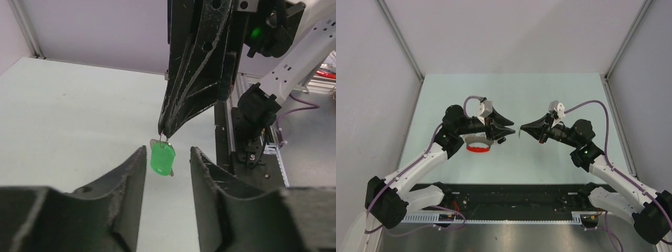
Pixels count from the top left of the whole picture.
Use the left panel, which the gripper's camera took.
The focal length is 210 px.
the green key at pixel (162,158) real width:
2.1 centimeters.
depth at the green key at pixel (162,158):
17.6 centimeters.
